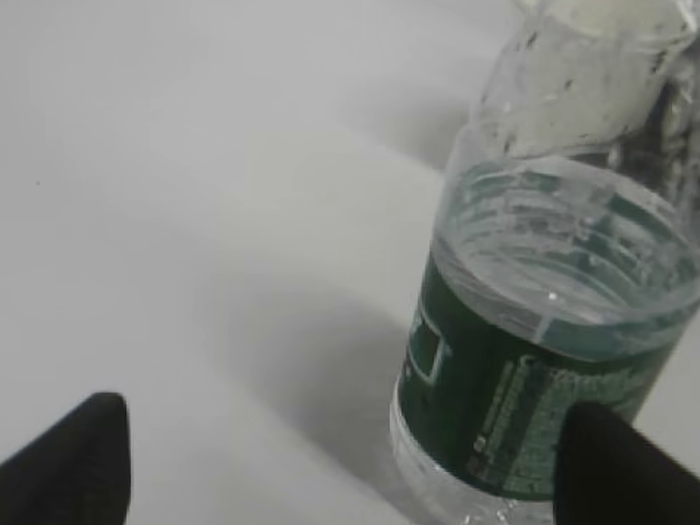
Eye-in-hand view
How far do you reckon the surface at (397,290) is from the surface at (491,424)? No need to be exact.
About 10 centimetres.
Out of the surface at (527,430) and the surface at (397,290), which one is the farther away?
The surface at (397,290).
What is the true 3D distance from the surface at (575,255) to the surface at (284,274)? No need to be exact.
About 13 centimetres.
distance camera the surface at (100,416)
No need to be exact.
About 11 centimetres.
